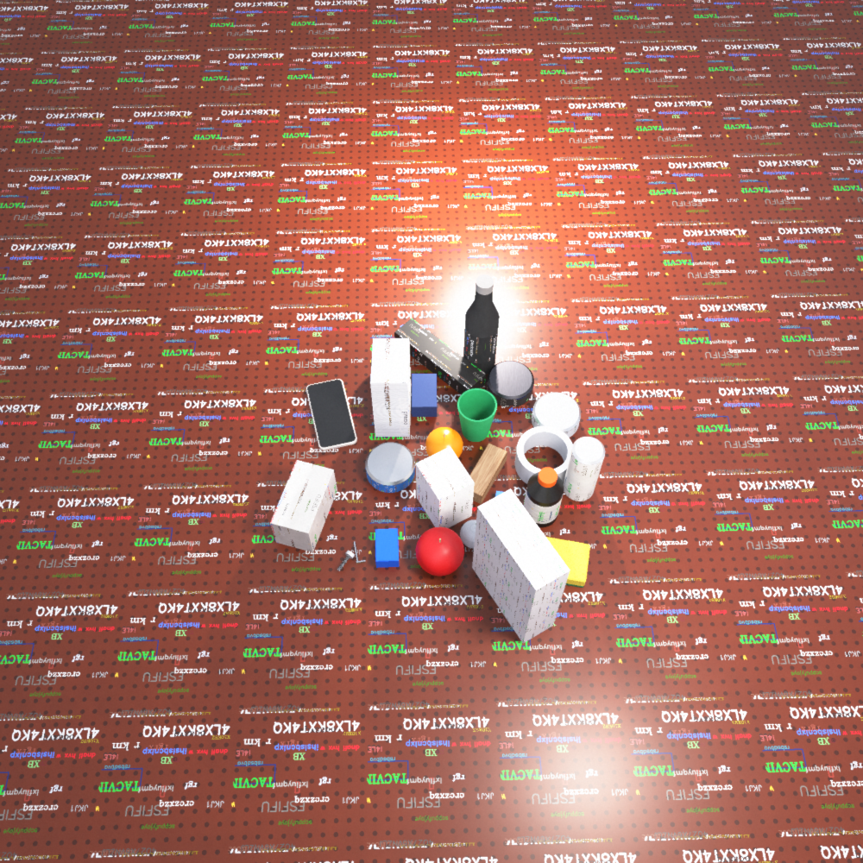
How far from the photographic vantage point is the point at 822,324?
184.0cm

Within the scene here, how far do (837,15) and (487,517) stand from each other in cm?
173.4

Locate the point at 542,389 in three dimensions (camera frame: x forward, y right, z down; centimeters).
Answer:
(176.2, 20.3, -7.7)

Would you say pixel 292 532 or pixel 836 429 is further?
pixel 836 429

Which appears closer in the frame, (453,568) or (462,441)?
(453,568)

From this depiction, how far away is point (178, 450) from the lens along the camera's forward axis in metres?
1.694

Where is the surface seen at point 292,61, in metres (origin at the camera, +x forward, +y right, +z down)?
(2.245, -0.323, -0.863)

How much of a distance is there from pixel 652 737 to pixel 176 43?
1.866m

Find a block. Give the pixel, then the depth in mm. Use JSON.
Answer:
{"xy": [387, 548], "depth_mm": 1568}

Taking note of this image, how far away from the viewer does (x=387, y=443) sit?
1.662 m

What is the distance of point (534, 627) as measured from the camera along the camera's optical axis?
58.05 inches

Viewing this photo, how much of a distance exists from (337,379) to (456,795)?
0.755 meters

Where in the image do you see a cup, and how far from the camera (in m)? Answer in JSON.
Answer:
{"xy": [476, 410], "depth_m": 1.703}

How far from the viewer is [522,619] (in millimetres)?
1449

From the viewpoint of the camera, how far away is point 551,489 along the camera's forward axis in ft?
5.023

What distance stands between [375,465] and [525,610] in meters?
0.382

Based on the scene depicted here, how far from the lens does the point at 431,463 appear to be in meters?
1.543

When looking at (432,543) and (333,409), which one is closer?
(432,543)

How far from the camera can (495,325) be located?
1668mm
